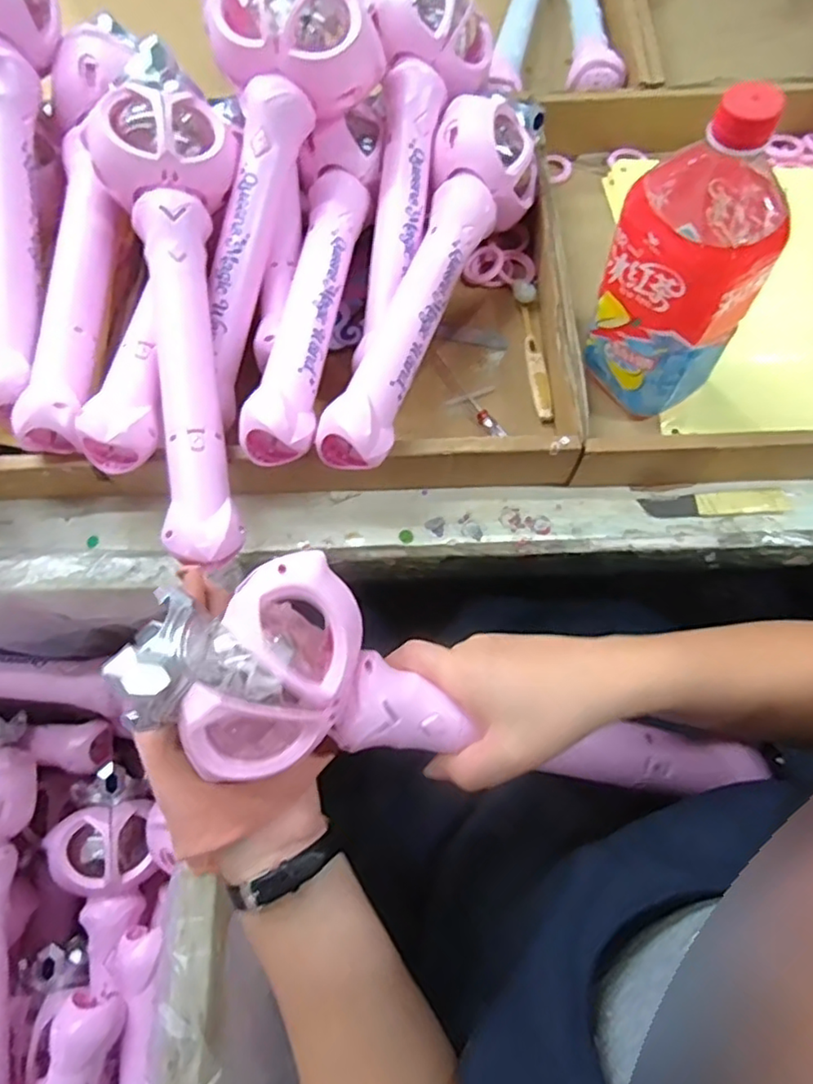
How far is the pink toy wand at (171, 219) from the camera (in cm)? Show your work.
Edge pixels: (141, 43), (241, 548)
Physical size parallel to the image plane ≈ 35.2 cm
Apparent size = sqrt((241 - 141)^2 + (548 - 43)^2) = 515 px
Focal length ≈ 620 px
Distance from the camera = focal length * physical size / apparent size = 620 * 35.2 / 515 = 42.4 cm
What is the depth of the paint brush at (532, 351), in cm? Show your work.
Edge pixels: (522, 280), (547, 424)
Physical size parallel to the image plane ≈ 12.2 cm
Apparent size = sqrt((547 - 522)^2 + (424 - 280)^2) = 146 px
Distance from the camera = focal length * physical size / apparent size = 620 * 12.2 / 146 = 51.8 cm
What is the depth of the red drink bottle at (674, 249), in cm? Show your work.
Edge pixels: (780, 88), (608, 392)
Physical size parallel to the image plane ≈ 23.3 cm
Apparent size = sqrt((780 - 608)^2 + (392 - 88)^2) = 349 px
Distance from the camera = focal length * physical size / apparent size = 620 * 23.3 / 349 = 41.4 cm
